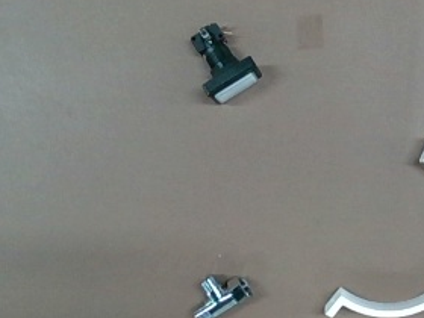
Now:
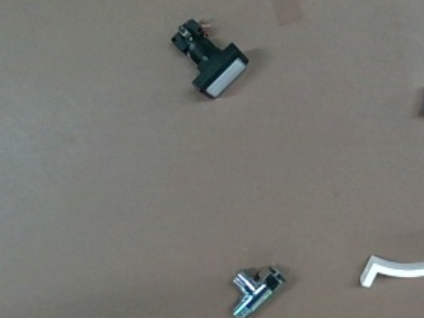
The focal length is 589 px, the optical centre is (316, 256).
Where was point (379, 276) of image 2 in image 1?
[343, 309]
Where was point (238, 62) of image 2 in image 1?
[251, 75]
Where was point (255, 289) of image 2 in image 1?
[220, 297]
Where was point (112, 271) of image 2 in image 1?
[83, 250]
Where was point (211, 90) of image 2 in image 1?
[219, 96]
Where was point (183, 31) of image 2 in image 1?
[205, 33]
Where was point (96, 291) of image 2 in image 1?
[62, 266]
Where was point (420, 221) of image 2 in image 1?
[393, 264]
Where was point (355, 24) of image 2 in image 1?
[371, 64]
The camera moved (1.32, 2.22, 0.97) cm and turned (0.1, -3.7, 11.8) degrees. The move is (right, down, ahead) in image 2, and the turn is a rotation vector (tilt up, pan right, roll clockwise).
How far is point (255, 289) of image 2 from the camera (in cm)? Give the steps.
In image 1: (220, 297)
Lens distortion: small
Without the rotation = (220, 297) rotated by (-0.1, 3.7, -11.8) degrees = (269, 312)
Disparity in y = 312 - 289 = 23 px
Pixels from centre = 312 - 256 = 56 px
Depth = (focal length × move down - pixels from centre × move ahead) / disparity = (589 × 2.22 - 56 × 0.97) / 23 = (1307.58 - 54.32) / 23 = 1253.26 / 23 = 54.5 cm
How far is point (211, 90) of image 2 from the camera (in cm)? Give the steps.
In image 1: (219, 96)
Lens distortion: small
Without the rotation = (219, 96) rotated by (-0.1, 3.7, -11.8) degrees = (227, 118)
Disparity in y = 118 - 90 = 28 px
Pixels from centre = 118 - 256 = -138 px
Depth = (focal length × move down - pixels from centre × move ahead) / disparity = (589 × 2.22 - (-138) × 0.97) / 28 = (1307.58 - (-133.86)) / 28 = 1441.44 / 28 = 51.5 cm
